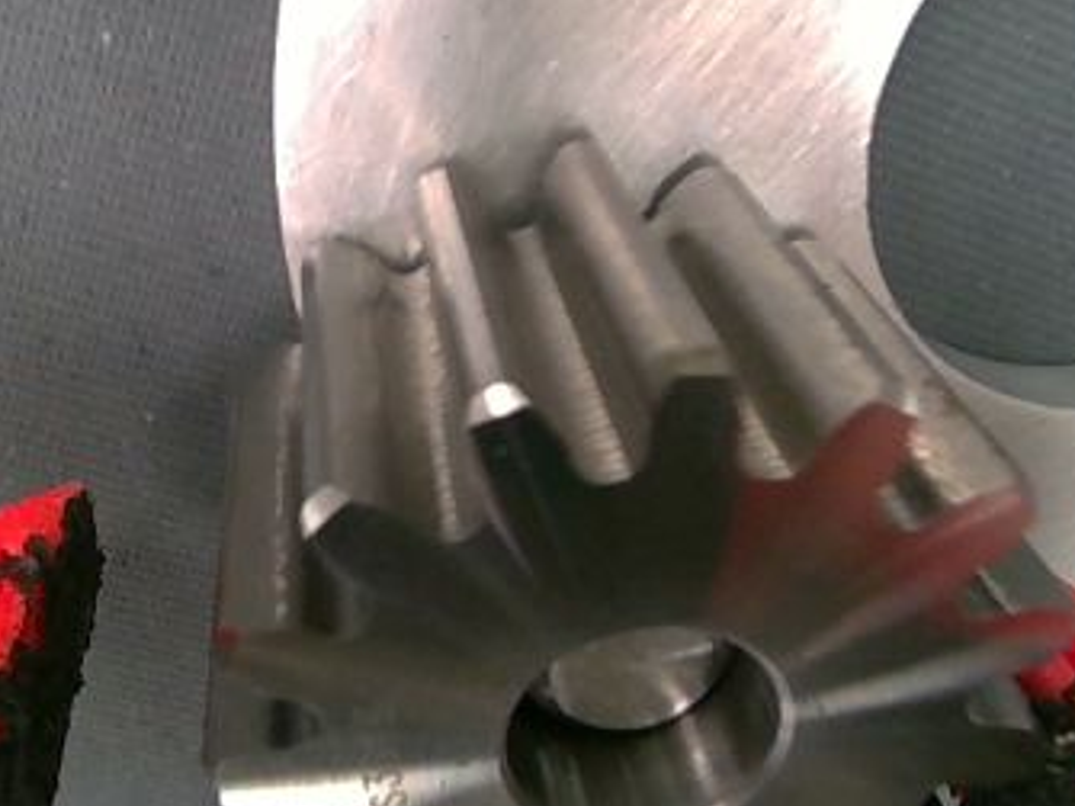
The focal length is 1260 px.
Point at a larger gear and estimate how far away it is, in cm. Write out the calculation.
Position in the image: (633, 592)
Endpoints: (224, 542), (1074, 621)
Size in the image = √((1074 − 224)² + (621 − 542)²) = 854 px
Physical size ≈ 5.0 cm
Depth = focal length × physical size / size in the image = 1260 × 5.0 / 854 = 7.4 cm
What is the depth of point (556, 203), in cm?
8.7
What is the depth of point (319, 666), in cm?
7.0
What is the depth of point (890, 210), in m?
0.100
